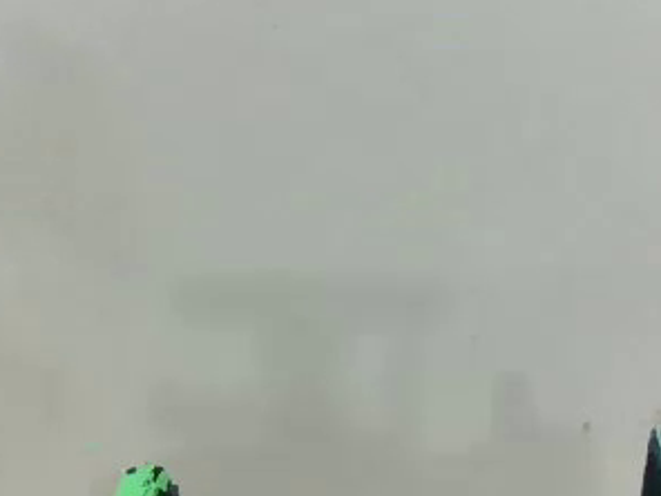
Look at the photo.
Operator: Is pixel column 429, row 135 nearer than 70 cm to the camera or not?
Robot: yes
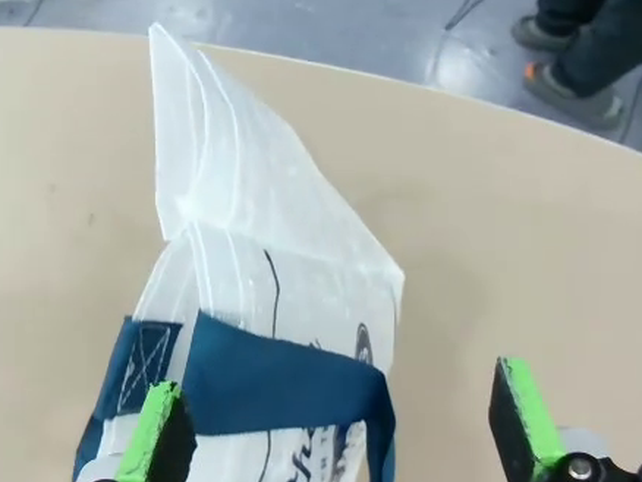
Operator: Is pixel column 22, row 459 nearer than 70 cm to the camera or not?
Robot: yes
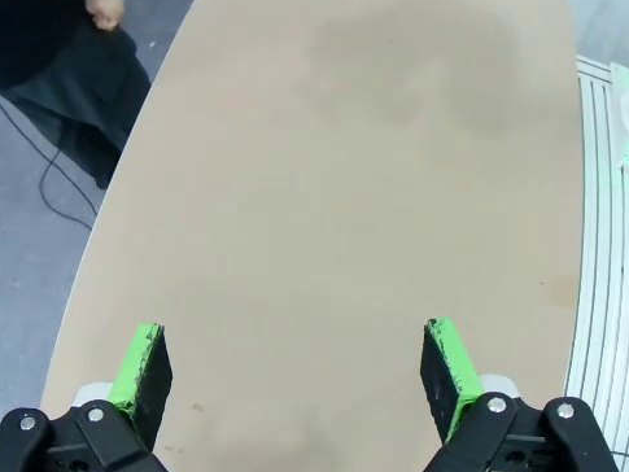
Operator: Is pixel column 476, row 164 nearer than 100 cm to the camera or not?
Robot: yes
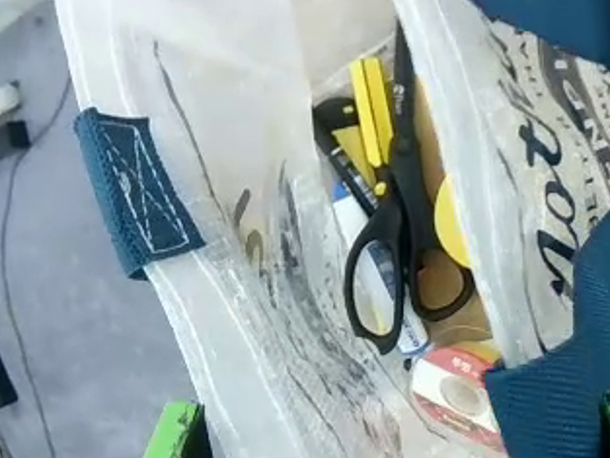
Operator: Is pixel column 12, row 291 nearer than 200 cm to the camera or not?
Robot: yes
